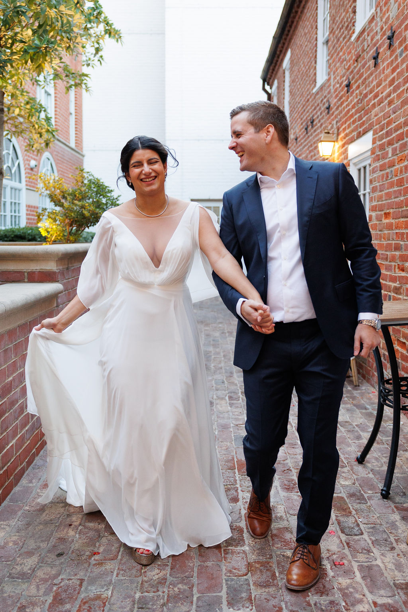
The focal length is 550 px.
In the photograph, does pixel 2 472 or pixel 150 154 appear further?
pixel 2 472

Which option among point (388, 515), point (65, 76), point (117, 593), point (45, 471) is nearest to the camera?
point (117, 593)

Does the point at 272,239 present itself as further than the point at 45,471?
No

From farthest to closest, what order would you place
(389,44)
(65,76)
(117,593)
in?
1. (65,76)
2. (389,44)
3. (117,593)

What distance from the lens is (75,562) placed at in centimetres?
286

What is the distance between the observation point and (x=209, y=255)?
292 centimetres

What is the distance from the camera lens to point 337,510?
3398 mm

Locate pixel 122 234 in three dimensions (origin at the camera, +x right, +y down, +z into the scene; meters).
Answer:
(-0.45, -0.39, 3.00)

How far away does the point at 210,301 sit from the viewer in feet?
48.5

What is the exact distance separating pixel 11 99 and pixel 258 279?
20.6ft

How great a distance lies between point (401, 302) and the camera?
4.11 m

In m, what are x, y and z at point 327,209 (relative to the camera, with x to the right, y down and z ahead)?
(0.57, -0.44, 2.53)

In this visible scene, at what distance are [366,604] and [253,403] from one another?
3.39 feet

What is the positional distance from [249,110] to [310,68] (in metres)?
8.25

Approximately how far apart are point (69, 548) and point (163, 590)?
653 mm

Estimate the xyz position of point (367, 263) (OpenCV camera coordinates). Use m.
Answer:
(0.76, -0.20, 2.55)

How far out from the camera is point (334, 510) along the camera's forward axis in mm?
3410

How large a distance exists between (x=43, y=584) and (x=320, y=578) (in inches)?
53.2

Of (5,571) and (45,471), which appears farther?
(45,471)

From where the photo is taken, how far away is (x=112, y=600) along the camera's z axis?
8.36 feet

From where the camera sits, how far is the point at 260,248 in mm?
2611

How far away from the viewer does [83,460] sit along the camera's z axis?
3.37m

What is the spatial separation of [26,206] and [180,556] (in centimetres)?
1413
